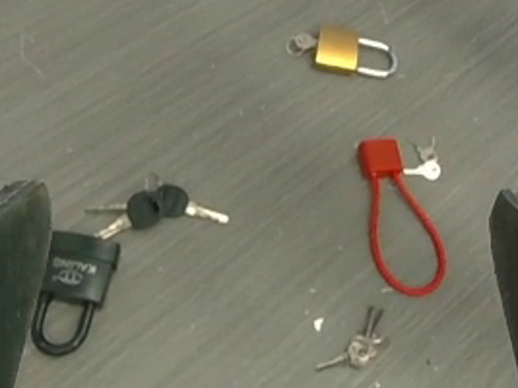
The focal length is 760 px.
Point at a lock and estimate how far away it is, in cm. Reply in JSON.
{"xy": [338, 49], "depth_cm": 73.5}
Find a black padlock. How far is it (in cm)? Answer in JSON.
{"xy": [82, 262], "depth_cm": 56.9}
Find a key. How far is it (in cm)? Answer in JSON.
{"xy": [173, 200], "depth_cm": 62.9}
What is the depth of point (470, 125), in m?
0.726
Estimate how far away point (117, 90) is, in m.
0.689
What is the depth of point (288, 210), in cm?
64.8
